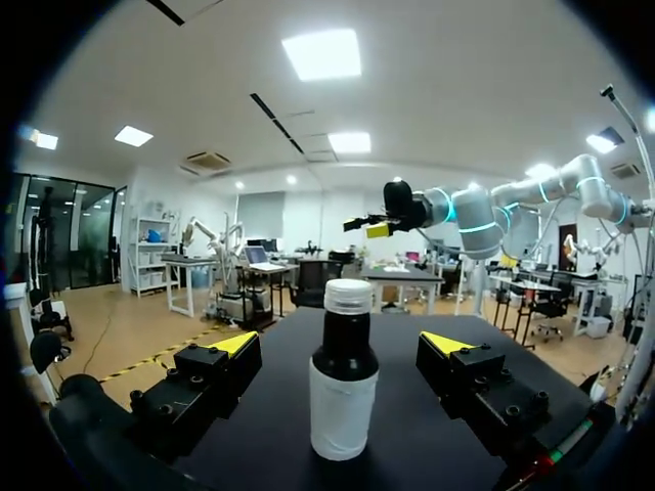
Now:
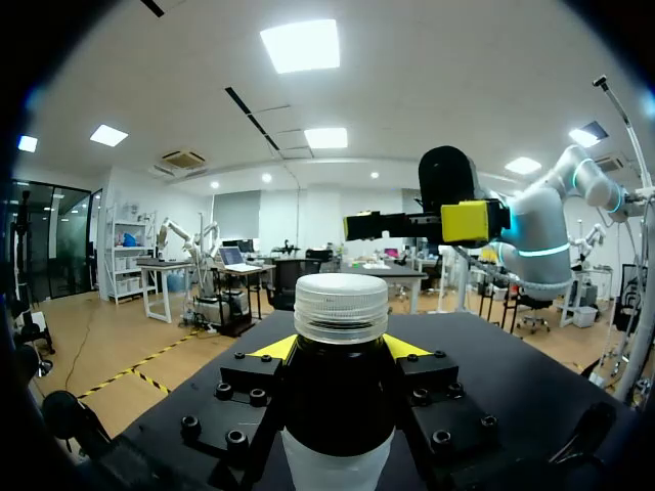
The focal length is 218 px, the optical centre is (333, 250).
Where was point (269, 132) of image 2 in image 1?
[294, 136]
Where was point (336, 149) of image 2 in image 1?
[359, 154]
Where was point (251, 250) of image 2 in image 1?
[274, 249]
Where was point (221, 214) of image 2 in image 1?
[245, 213]
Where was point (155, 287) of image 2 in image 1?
[177, 282]
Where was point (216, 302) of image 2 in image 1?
[239, 298]
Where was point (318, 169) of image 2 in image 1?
[342, 172]
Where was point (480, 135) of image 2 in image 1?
[499, 141]
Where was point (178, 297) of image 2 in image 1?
[201, 292]
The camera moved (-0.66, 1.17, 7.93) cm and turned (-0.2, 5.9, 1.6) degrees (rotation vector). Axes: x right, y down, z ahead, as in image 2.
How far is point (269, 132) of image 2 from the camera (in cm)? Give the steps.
In image 1: (294, 136)
Lens distortion: too large to triangulate
Depth ≈ 224.7 cm
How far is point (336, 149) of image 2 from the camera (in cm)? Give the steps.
In image 1: (359, 154)
Lens distortion: too large to triangulate
Depth ≈ 282.1 cm
